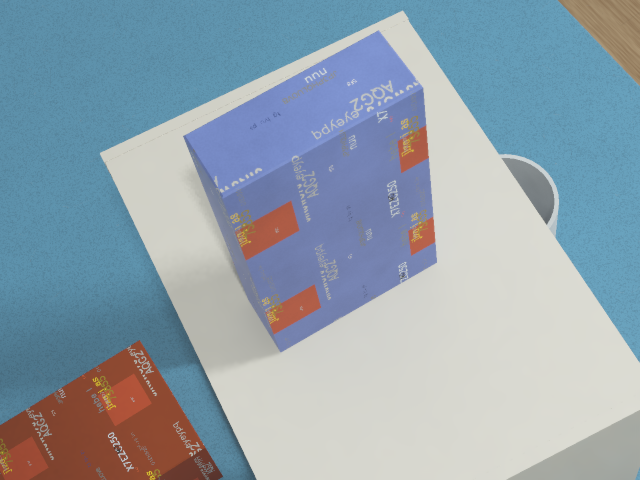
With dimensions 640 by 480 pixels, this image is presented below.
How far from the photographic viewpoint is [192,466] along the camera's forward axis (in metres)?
0.86

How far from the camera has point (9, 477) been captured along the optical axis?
2.811ft

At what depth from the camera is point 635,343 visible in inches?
36.22

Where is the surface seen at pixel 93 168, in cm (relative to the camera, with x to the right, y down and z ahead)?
(-18.9, -6.0, 104.7)

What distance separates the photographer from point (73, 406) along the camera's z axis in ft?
2.87

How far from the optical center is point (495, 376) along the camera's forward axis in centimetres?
61.2

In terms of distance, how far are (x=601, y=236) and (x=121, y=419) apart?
15.23 inches

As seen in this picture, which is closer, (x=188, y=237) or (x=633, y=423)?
(x=633, y=423)

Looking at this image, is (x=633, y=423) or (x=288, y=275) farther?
(x=633, y=423)

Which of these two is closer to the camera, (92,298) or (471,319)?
(471,319)

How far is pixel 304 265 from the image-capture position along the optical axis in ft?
1.87

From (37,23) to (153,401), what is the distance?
0.42 m

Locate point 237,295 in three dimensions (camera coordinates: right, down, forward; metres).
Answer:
(-0.043, 0.029, 0.649)

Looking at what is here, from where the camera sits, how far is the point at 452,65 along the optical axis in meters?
1.05

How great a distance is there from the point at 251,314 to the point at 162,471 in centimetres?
24.5

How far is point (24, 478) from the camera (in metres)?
0.85

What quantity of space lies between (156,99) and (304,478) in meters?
0.54

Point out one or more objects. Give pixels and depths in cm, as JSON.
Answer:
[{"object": "box", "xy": [323, 188], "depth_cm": 52.6}]
